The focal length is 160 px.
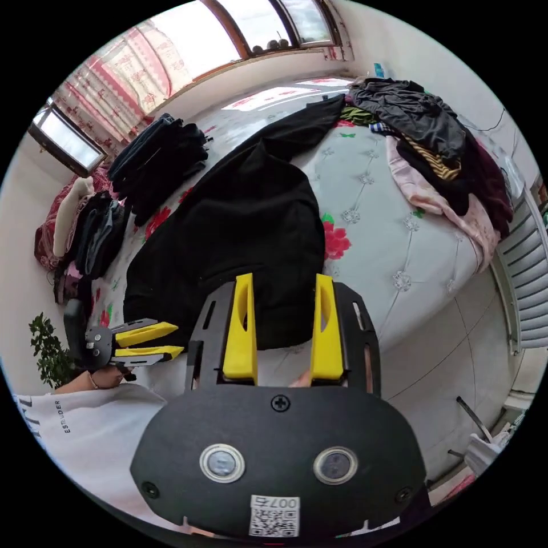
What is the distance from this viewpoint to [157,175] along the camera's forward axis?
416 millimetres

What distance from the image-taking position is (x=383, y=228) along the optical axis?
215mm

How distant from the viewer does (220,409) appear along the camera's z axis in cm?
4.2

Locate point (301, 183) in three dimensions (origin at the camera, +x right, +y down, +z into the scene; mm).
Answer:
(57, -184, 276)

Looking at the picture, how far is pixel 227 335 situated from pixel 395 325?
214mm

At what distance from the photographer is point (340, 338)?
0.07 meters

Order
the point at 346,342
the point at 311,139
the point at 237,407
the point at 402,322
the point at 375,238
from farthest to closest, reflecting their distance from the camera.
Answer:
the point at 311,139 > the point at 375,238 > the point at 402,322 > the point at 346,342 > the point at 237,407

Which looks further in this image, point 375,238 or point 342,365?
point 375,238

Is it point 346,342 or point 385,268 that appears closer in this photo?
point 346,342

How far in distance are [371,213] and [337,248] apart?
94 mm

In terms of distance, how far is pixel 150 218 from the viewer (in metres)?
0.48

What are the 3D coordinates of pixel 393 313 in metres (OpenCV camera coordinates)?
(0.164, 0.047, 0.178)

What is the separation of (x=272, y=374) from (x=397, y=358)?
0.578ft

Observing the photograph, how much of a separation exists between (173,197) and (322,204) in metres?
0.51

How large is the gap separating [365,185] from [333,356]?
0.32m

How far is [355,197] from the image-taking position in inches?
9.71

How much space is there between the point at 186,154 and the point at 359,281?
64.1cm

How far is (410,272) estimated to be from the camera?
18.3cm

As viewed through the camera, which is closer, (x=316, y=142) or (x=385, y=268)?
(x=385, y=268)

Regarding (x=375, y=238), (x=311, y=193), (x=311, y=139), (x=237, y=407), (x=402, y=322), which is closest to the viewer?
(x=237, y=407)

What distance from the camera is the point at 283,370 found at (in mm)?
205

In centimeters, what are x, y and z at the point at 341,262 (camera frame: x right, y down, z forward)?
(10.1, -2.4, 22.3)

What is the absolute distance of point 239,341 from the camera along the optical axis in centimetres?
7.2
